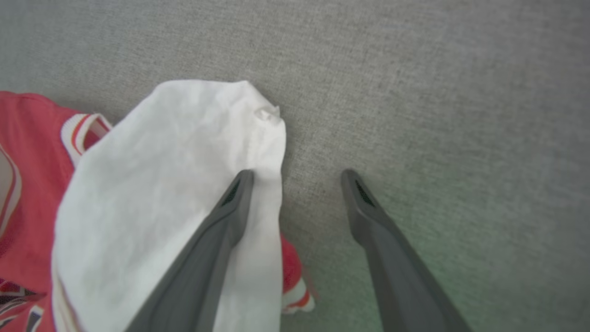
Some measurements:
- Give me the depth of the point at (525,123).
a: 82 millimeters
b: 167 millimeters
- a
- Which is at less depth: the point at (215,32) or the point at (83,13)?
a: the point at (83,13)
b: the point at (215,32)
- b
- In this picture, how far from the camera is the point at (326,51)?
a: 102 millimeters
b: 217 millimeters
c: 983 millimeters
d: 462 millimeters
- a
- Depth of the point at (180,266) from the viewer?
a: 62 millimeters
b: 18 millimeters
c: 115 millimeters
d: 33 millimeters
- a
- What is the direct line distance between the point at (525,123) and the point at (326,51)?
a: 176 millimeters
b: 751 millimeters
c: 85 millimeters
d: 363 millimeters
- c
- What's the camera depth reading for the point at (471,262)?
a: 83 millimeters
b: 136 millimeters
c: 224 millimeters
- a
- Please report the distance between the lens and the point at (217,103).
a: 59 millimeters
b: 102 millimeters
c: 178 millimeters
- b
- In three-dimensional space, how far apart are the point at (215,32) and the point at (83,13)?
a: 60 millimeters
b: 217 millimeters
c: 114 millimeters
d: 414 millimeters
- c
